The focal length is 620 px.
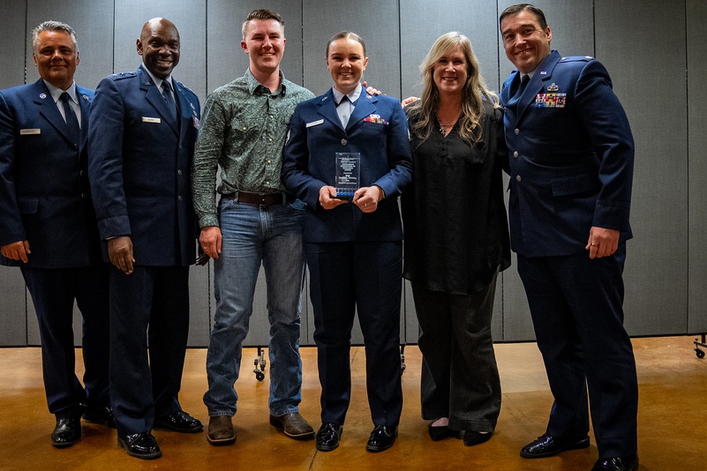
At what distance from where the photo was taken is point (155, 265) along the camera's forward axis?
2.65 metres

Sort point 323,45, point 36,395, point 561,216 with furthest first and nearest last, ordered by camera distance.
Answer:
1. point 323,45
2. point 36,395
3. point 561,216

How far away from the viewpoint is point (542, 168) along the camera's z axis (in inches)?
96.4

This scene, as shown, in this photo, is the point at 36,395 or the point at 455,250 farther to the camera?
the point at 36,395

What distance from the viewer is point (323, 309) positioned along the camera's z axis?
2617mm

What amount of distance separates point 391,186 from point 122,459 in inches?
62.4

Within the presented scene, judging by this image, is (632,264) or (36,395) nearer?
(36,395)

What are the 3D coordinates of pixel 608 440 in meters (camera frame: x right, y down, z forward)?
(0.94, 0.76, 2.35)

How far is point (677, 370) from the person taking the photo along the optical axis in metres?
3.97

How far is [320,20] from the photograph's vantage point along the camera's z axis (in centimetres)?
428

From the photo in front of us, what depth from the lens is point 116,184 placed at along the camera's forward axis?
8.36 feet

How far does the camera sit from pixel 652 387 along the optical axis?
3.61 m

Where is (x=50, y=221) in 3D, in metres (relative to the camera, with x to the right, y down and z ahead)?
(-1.36, -0.06, 2.75)

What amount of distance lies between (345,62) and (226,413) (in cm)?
163

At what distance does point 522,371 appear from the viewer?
13.3 feet

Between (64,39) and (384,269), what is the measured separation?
1.81 m

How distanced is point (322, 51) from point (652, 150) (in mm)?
2367

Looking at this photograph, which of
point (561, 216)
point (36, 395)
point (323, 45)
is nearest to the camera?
point (561, 216)

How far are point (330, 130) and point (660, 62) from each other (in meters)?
2.89

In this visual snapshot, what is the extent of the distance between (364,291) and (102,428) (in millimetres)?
1471

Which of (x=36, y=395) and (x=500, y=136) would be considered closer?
(x=500, y=136)

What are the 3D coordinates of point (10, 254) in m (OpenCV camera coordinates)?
(-1.53, 0.08, 2.72)

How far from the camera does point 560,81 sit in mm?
2412
